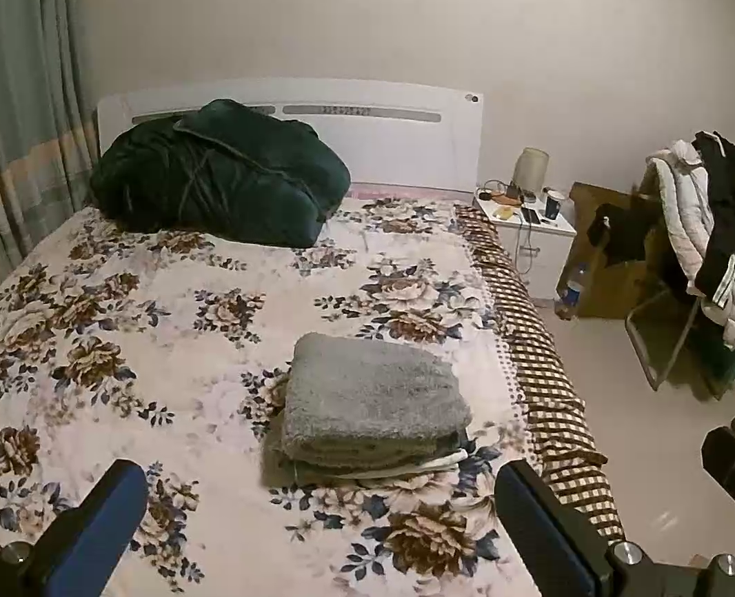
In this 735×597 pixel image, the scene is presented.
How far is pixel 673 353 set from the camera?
1544mm

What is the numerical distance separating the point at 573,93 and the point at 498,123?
42.7 centimetres

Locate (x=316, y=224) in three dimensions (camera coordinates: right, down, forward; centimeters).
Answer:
(-17.3, -25.7, 143.7)

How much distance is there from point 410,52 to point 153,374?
163.6 centimetres

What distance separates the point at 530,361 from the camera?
3.332 ft

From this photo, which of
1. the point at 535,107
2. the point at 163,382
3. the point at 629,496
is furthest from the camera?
the point at 535,107

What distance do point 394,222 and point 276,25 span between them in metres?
1.03

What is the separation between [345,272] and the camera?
1.28 m

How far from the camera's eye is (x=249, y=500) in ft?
2.17

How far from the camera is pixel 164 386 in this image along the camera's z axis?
844mm

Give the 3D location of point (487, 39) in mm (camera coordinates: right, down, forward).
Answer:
(563, -1159, 1584)

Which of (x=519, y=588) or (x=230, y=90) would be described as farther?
(x=230, y=90)

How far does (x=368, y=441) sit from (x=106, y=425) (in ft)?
1.82

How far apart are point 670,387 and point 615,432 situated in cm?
56.2

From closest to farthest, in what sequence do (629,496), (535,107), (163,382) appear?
(163,382)
(629,496)
(535,107)

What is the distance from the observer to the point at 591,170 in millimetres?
1936

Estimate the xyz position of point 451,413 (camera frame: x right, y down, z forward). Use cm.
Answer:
(14.6, 19.3, 69.5)

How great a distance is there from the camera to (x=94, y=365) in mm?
856

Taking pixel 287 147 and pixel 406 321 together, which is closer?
pixel 406 321

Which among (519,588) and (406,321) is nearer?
(519,588)

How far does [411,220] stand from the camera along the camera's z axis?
1628mm

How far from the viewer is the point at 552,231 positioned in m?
1.82

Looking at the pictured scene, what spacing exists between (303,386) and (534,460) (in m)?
0.49
